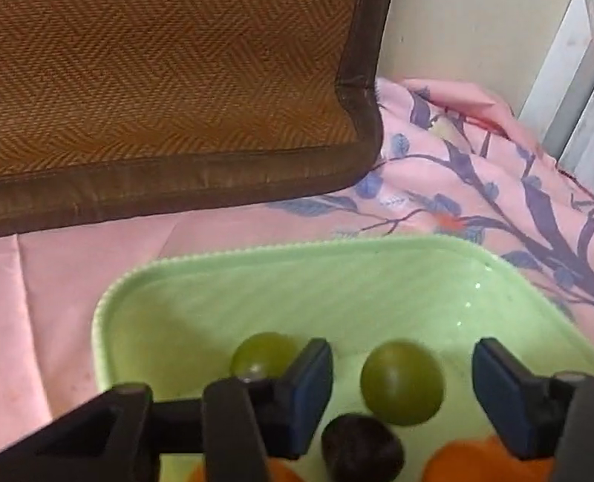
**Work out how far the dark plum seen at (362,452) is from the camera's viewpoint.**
I'd estimate 16.5 cm.

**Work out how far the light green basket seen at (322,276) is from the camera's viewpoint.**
I'd estimate 20.5 cm.

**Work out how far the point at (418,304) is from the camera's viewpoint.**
I'd estimate 22.5 cm.

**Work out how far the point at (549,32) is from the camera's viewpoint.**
I'd estimate 50.3 cm.

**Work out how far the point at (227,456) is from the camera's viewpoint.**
I'd estimate 7.8 cm.

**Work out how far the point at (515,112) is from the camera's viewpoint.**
I'd estimate 56.1 cm.

